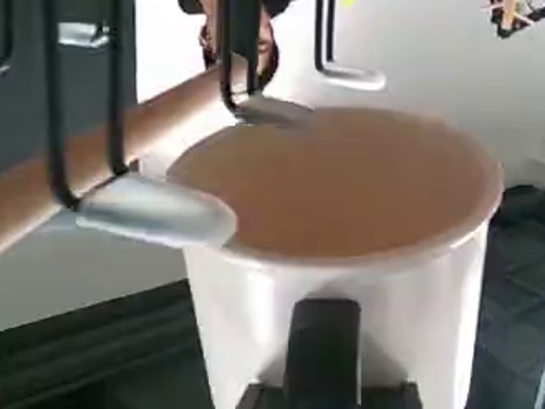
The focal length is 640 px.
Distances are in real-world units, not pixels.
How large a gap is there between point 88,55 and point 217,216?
2.235 ft

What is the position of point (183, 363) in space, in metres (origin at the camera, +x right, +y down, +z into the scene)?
(-0.560, 1.023, 4.238)

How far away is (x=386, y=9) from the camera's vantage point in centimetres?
500.5

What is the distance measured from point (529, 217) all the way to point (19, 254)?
4.743 meters

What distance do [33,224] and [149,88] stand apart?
13.297ft

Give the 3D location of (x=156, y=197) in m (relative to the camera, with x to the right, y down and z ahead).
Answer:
(-0.020, -0.001, 0.119)

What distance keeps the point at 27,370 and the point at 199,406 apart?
1.019 meters

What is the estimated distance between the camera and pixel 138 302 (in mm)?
4641

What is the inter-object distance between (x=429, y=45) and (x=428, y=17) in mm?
257

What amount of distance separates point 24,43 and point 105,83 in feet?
0.305

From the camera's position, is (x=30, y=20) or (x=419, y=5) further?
(x=419, y=5)

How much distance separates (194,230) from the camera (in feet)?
0.385

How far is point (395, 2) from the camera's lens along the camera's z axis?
501.6 centimetres

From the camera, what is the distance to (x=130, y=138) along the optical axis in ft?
0.677

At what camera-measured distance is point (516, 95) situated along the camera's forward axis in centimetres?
650.3

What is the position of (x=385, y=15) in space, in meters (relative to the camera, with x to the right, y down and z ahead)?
(0.895, -1.498, 5.017)

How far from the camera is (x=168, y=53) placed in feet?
13.334

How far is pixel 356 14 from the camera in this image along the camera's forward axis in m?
4.847

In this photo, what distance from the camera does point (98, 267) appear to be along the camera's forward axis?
440.9 centimetres
